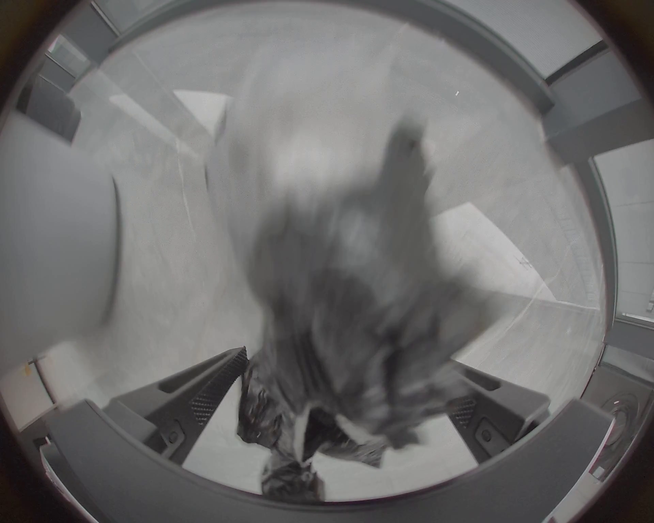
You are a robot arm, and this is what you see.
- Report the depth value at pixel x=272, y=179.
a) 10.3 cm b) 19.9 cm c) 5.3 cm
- a
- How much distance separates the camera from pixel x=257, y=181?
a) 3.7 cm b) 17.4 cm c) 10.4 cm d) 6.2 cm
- c
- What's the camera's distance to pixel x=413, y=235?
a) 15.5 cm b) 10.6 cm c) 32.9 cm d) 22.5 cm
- b
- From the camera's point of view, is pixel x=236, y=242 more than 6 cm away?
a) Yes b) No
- a
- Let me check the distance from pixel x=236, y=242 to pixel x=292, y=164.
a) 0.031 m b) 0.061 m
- b
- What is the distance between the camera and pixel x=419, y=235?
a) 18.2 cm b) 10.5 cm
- b
